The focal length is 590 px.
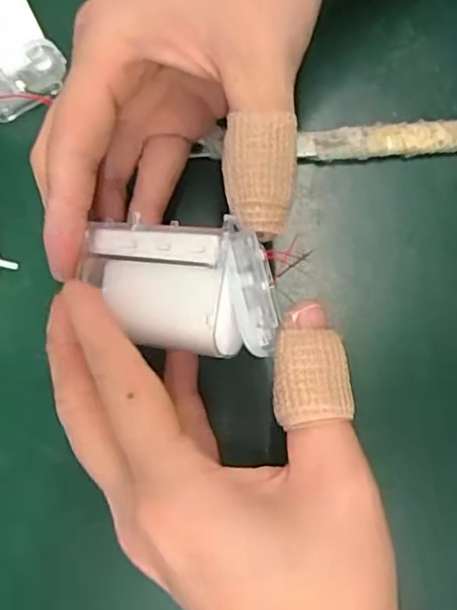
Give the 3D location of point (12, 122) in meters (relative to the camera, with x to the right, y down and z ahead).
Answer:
(-0.090, -0.076, 0.260)

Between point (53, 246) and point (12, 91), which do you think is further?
point (12, 91)

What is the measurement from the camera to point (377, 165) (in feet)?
0.821

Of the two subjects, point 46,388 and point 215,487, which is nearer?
point 215,487

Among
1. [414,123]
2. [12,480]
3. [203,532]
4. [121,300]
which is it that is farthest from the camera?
[414,123]

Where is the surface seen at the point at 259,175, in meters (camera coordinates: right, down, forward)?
(0.009, -0.037, 0.176)

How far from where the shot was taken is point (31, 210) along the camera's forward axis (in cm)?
25.2

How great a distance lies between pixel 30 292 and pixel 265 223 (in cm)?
11.2

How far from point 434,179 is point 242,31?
11.1cm

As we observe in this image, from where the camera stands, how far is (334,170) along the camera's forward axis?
25.1cm

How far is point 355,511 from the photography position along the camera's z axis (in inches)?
5.90

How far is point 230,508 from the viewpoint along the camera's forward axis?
14.3 centimetres

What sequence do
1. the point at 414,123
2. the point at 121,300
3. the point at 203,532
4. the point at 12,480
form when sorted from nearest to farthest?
the point at 203,532 → the point at 121,300 → the point at 12,480 → the point at 414,123

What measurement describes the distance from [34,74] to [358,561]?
0.730 feet

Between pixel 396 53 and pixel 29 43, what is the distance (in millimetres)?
152

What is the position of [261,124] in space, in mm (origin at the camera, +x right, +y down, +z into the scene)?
(10, -51, 175)

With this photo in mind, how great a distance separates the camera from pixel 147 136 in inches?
8.82

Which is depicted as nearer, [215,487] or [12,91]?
[215,487]

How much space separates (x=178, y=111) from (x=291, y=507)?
0.147 m

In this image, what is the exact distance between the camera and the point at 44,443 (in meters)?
0.225

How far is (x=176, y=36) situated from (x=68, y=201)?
0.060 m

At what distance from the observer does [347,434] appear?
16.0cm

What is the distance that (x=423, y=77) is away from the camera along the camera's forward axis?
25.8 cm
